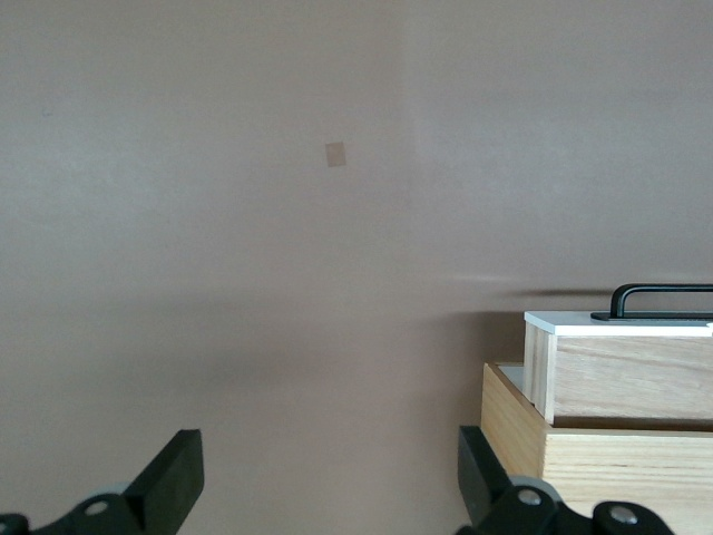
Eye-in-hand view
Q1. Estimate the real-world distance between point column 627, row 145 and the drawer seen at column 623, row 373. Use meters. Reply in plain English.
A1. Around 0.309 metres, point to point.

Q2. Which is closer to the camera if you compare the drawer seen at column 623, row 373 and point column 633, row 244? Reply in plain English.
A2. The drawer seen at column 623, row 373.

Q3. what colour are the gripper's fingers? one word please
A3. black

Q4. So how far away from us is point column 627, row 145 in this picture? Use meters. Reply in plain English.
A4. Depth: 0.547 metres.

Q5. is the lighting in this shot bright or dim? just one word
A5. dim

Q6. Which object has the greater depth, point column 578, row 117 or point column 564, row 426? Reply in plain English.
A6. Point column 578, row 117 is further.

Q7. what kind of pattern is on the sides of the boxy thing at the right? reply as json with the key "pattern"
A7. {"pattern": "wood grain"}

